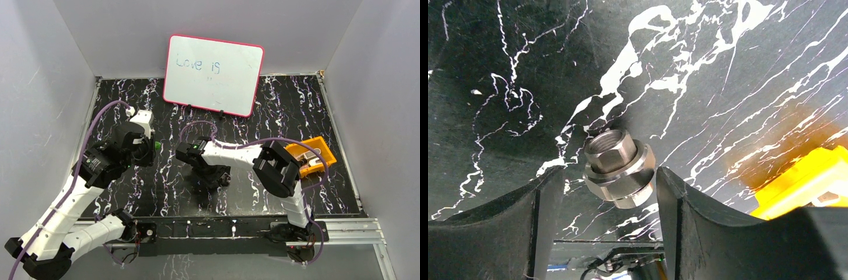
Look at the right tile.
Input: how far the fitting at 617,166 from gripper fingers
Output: 15 millimeters
